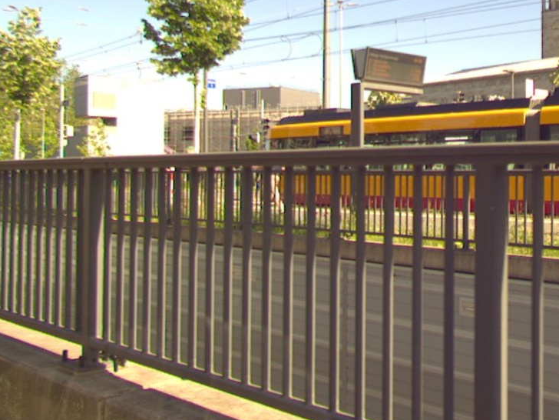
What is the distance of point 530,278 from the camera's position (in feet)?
27.8

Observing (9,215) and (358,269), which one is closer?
(9,215)

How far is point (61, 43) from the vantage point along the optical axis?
24.8 m

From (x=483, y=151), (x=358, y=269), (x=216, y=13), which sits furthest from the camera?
(x=216, y=13)

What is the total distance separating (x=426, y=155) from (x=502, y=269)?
7.00 meters

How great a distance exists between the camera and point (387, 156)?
2349 millimetres

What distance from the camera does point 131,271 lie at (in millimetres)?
15750

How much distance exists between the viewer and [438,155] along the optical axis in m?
2.20

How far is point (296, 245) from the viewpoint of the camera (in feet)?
38.9

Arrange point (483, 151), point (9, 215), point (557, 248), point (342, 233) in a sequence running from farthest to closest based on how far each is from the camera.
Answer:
point (342, 233) → point (557, 248) → point (9, 215) → point (483, 151)

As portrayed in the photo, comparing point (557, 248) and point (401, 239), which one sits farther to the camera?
point (401, 239)

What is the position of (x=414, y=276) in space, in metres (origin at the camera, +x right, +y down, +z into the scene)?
(1.75, 0.85, 9.88)

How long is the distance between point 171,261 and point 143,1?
213 inches

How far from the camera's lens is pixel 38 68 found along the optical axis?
78.9 ft

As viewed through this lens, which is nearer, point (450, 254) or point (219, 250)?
point (450, 254)

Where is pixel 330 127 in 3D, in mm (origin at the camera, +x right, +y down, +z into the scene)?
(1732, -2682, 25705)

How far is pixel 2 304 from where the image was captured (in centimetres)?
2186

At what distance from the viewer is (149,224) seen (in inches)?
657

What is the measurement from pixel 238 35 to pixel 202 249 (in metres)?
5.32

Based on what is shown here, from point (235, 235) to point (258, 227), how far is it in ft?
2.92

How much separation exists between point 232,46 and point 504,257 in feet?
31.5

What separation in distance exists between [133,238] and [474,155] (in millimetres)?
14366

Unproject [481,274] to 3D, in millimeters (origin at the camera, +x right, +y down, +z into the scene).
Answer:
(2426, 764, 9033)
